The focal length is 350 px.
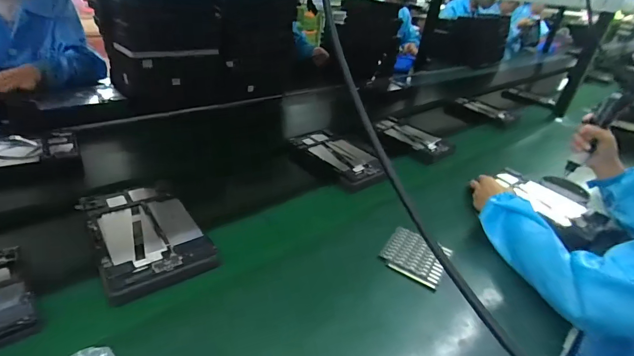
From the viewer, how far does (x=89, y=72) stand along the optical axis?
3.783 ft

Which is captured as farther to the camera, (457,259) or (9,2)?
(9,2)

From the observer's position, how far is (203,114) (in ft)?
4.024

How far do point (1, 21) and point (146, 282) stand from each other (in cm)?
108.7

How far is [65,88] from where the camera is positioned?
1041 millimetres

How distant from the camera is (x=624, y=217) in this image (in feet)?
2.538

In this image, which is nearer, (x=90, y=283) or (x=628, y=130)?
(x=90, y=283)

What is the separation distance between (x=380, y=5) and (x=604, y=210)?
141.0 centimetres

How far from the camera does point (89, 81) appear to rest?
1.157 m

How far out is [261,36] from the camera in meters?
1.141

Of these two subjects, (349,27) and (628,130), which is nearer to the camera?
(628,130)

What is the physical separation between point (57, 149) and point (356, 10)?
62.09 inches

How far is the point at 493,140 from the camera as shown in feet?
4.522

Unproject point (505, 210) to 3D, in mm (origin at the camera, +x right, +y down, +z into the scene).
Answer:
(356, 61, 666)

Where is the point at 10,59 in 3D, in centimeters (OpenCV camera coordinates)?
(-94.0, -36.5, 108.3)

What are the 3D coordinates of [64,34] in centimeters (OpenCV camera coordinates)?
(-81.2, -46.2, 113.3)

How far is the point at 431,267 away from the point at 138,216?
1.673ft

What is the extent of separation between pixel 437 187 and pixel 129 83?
913 mm

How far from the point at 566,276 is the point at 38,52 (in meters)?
1.499

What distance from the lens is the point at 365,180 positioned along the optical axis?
810 mm

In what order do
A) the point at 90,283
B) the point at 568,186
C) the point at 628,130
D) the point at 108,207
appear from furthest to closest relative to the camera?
the point at 628,130, the point at 568,186, the point at 108,207, the point at 90,283

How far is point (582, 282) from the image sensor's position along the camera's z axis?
1.672ft

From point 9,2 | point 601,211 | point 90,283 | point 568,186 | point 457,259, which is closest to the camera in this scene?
point 90,283
